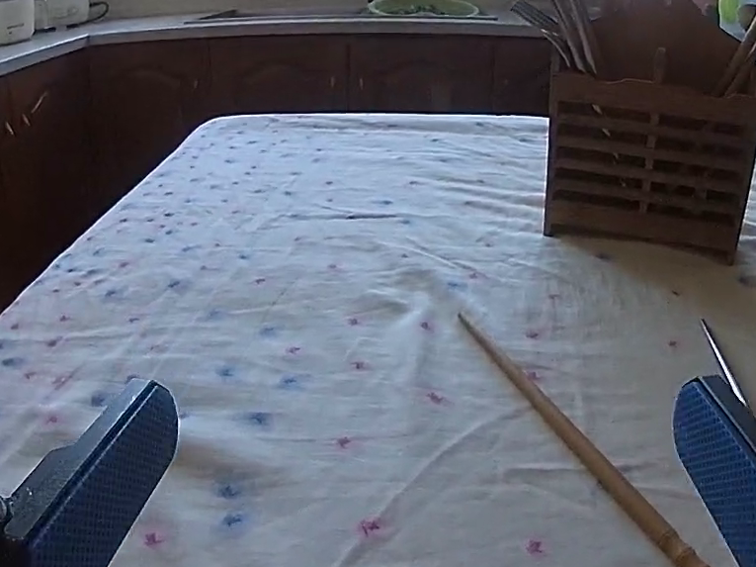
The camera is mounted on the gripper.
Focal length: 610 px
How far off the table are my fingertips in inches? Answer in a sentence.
The tips are 3.7 inches up.
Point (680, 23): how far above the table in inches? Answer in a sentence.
Its height is 5.9 inches.
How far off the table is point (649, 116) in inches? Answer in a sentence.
It's 3.6 inches up.
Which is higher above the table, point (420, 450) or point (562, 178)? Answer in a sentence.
It's point (562, 178).
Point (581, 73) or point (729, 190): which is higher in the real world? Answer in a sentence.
It's point (581, 73).
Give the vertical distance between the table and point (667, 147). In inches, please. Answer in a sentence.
It's 2.8 inches up.
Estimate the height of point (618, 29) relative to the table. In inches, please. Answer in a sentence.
It's 5.5 inches up.
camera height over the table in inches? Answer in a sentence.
It's 6.9 inches up.
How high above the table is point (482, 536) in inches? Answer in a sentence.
Its height is 0.0 inches.
